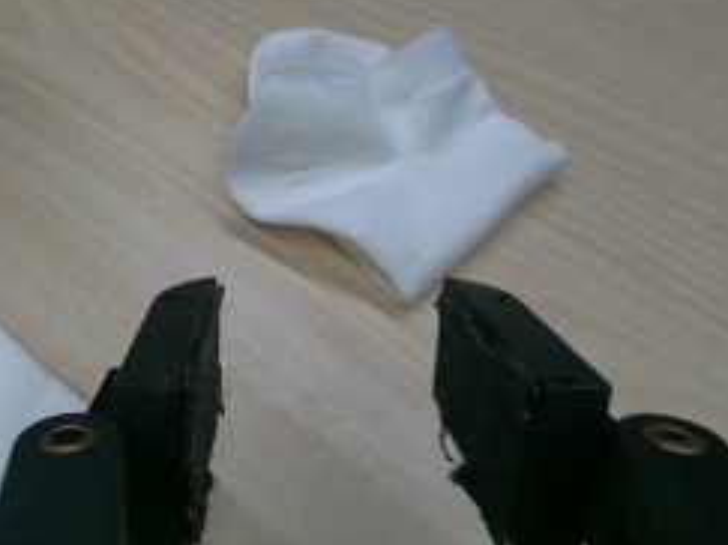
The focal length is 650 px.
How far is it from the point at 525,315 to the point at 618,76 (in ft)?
0.69

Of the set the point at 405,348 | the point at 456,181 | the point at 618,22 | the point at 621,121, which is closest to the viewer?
the point at 405,348

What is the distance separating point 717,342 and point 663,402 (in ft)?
0.10

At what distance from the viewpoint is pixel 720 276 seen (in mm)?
216

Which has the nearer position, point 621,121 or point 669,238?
point 669,238

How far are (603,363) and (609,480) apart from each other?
0.405 ft

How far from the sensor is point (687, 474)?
0.218 feet

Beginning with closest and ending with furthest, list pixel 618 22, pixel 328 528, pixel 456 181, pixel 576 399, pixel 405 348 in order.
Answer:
1. pixel 576 399
2. pixel 328 528
3. pixel 405 348
4. pixel 456 181
5. pixel 618 22

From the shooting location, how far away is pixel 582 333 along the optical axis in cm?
19.4

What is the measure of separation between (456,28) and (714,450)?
23.1 centimetres

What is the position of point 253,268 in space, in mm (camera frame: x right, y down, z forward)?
(-32, -1, 185)

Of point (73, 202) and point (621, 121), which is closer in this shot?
point (73, 202)

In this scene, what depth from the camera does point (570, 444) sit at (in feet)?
0.24

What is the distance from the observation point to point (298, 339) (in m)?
0.17

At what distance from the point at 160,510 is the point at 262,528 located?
8.0 centimetres

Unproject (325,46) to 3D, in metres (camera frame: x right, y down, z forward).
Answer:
(-0.014, -0.077, 0.225)

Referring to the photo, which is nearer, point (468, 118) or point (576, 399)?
point (576, 399)

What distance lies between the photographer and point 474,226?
194 millimetres

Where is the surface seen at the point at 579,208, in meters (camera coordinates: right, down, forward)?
(0.068, -0.021, 0.222)

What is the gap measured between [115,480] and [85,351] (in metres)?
0.11

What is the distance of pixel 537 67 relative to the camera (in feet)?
0.86

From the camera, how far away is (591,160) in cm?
23.8

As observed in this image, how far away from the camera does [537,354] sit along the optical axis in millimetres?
80
